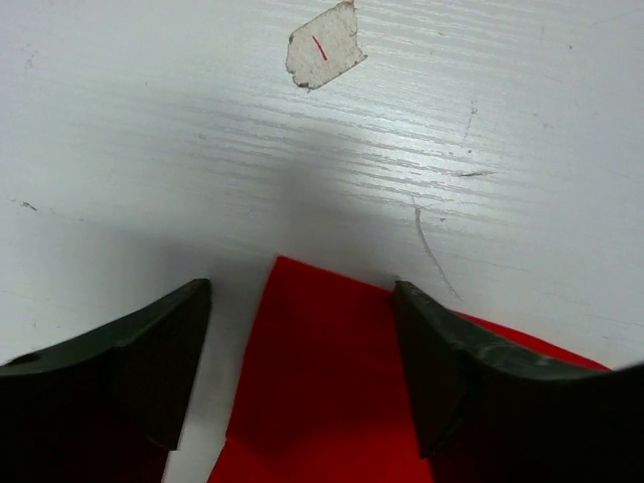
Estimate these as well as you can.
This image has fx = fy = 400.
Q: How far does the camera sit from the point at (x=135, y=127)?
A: Approx. 0.141 metres
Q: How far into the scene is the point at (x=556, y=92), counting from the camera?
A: Approx. 0.137 metres
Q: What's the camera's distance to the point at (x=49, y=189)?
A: Approx. 0.145 metres
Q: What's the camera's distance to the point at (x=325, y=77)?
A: Approx. 0.137 metres
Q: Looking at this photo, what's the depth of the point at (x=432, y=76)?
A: Approx. 0.136 metres
